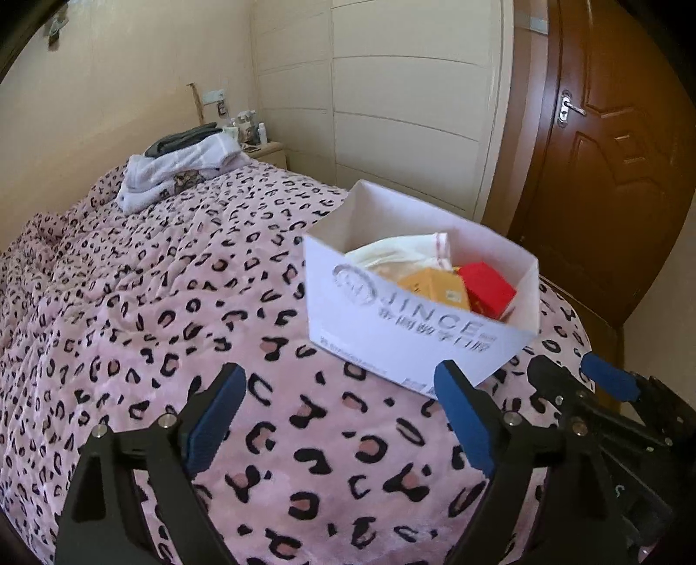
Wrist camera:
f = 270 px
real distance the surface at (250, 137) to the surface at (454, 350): 185 centimetres
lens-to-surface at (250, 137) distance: 152 centimetres
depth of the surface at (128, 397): 26 centimetres
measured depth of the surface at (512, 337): 17 centimetres
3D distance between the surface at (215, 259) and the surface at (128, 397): 29 centimetres
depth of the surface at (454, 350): 20 centimetres
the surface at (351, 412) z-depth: 27 centimetres
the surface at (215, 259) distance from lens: 45 centimetres
